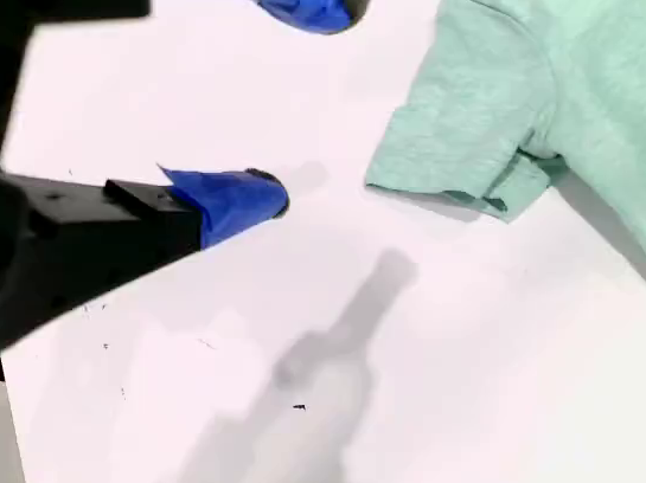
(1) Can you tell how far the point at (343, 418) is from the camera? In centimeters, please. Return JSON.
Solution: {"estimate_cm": 17.8}
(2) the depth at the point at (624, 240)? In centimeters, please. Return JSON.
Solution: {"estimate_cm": 14.2}
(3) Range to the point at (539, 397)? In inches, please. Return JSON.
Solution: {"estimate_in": 5.7}
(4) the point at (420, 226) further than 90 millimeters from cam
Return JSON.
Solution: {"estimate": true}
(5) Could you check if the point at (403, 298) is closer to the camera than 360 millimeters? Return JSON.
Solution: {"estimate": true}
